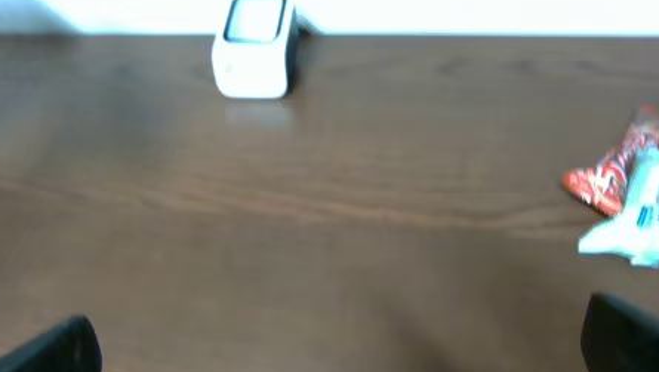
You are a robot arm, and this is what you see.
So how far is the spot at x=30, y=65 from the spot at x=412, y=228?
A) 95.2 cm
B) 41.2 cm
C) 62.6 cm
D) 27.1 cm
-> C) 62.6 cm
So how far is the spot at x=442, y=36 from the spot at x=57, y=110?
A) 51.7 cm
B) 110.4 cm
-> A) 51.7 cm
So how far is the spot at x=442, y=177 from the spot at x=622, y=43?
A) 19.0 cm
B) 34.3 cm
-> B) 34.3 cm
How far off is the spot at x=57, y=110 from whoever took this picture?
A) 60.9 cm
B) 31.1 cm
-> A) 60.9 cm
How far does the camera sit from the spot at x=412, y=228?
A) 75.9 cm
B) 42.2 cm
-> B) 42.2 cm
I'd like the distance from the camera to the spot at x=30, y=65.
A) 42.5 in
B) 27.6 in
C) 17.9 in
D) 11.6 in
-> B) 27.6 in
